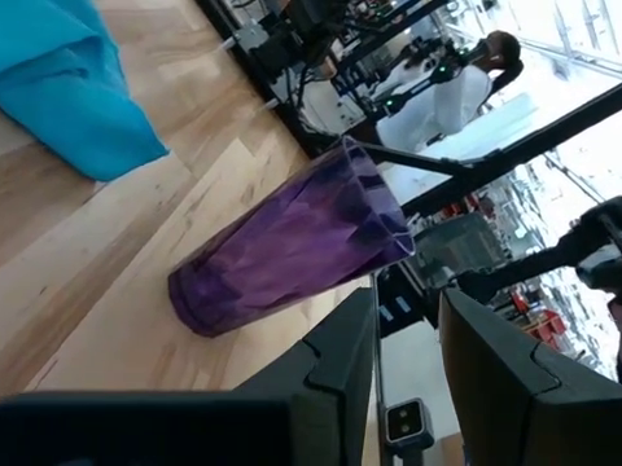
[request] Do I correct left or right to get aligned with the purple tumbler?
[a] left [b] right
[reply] a
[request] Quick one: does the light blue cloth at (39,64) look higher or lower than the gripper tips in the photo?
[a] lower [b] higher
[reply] b
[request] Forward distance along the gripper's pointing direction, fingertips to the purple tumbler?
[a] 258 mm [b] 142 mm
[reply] b
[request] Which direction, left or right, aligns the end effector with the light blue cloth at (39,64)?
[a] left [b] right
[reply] a
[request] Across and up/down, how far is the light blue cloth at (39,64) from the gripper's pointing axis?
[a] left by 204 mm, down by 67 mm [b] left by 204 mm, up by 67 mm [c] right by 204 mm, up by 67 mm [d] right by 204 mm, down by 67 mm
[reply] b
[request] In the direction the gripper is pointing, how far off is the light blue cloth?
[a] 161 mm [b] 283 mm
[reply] a
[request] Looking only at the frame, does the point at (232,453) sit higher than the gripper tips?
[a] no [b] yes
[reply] a
